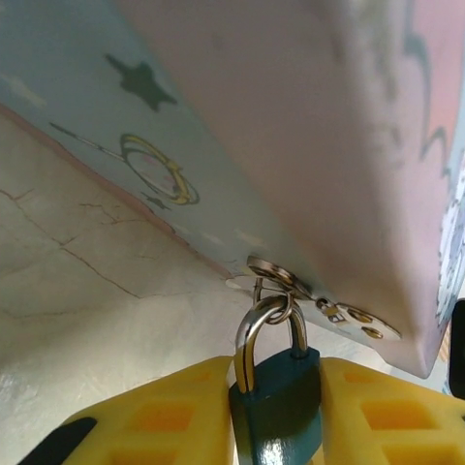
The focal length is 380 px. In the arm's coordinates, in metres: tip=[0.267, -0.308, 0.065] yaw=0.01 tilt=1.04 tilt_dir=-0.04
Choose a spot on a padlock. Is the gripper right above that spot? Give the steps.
Padlock: at (278, 407)
Spot straight below the gripper: (277, 377)
Error right in the picture ≈ -0.008 m
Error up in the picture ≈ 0.001 m
Picture right, in the arm's axes = (cos(yaw), sin(yaw)) = (cos(0.01), sin(0.01)) = (1.000, 0.010)
Picture up, in the arm's axes = (-sin(yaw), cos(yaw)) = (-0.010, 1.000)
Move = error right × picture right + error up × picture up = -0.008 × (1.000, 0.010) + 0.001 × (-0.010, 1.000) = (-0.008, 0.001) m
Goal = tip + move = (0.267, -0.308) + (-0.008, 0.001) = (0.259, -0.307) m
Distance to move = √((-0.008)² + 0.001²) = 0.008 m
Lined up (within 0.02 m)? 0.008 < 0.02, so yes
